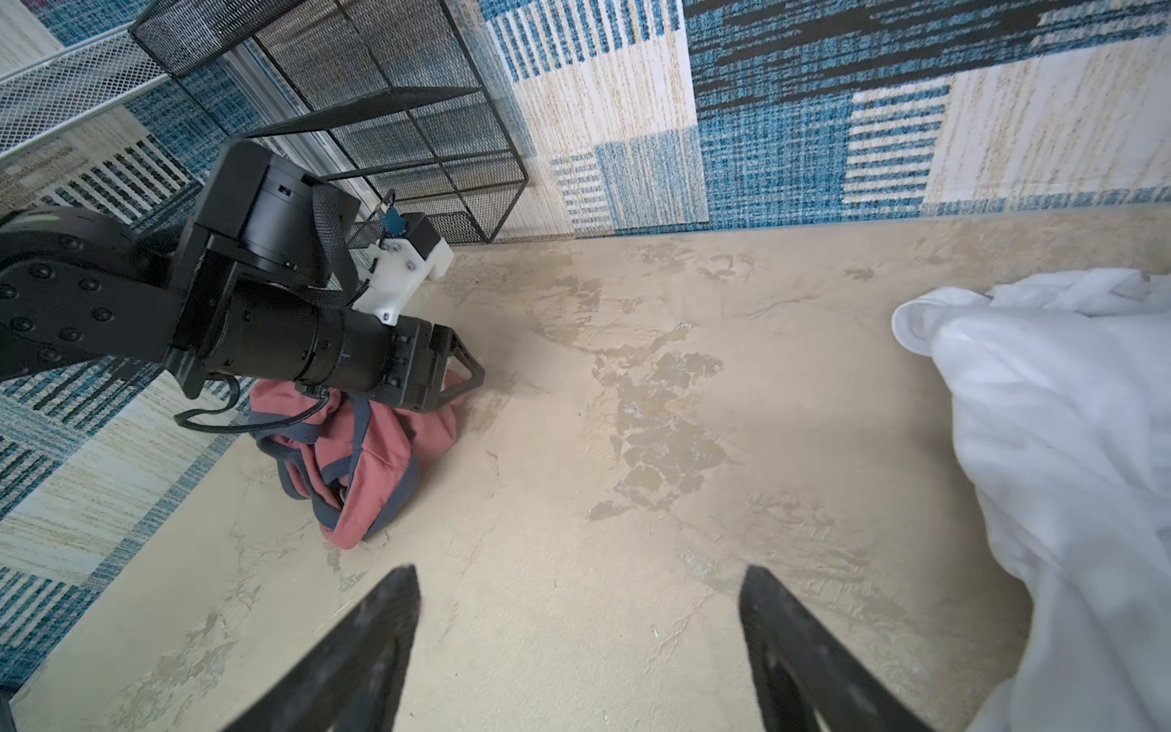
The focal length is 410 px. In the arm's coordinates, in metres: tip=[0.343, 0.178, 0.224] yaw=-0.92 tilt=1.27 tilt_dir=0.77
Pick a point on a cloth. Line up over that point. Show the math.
Cloth: at (355, 455)
Going straight down, the gripper lands at: (704, 712)
Gap right in the picture ~ -0.256 m
Gap up in the picture ~ 0.171 m
Picture right, in the arm's axes = (cos(yaw), sin(yaw)) = (cos(-0.92), sin(-0.92)) = (0.606, -0.796)
Picture up, in the arm's axes = (-sin(yaw), cos(yaw)) = (0.796, 0.606)
Move = gap right * picture right + gap up * picture up = -0.256 * (0.606, -0.796) + 0.171 * (0.796, 0.606) = (-0.019, 0.307) m
Target = tip + move = (0.343, 0.178) + (-0.019, 0.307) = (0.324, 0.485) m
Distance to move = sqrt((-0.019)**2 + 0.307**2) = 0.308 m
Lined up to begin with (within 0.02 m)? 0.308 >= 0.02, so no
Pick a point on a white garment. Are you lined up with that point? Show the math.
White garment: at (1051, 354)
Going straight down, the gripper lands at: (704, 712)
Gap right in the picture ~ 0.216 m
Gap up in the picture ~ 0.119 m
Picture right, in the arm's axes = (cos(yaw), sin(yaw)) = (cos(-0.92), sin(-0.92)) = (0.606, -0.796)
Picture up, in the arm's axes = (-sin(yaw), cos(yaw)) = (0.796, 0.606)
Move = gap right * picture right + gap up * picture up = 0.216 * (0.606, -0.796) + 0.119 * (0.796, 0.606) = (0.226, -0.100) m
Target = tip + move = (0.343, 0.178) + (0.226, -0.100) = (0.569, 0.078) m
Distance to move = sqrt(0.226**2 + (-0.100)**2) = 0.247 m
Lined up (within 0.02 m)? 0.247 >= 0.02, so no
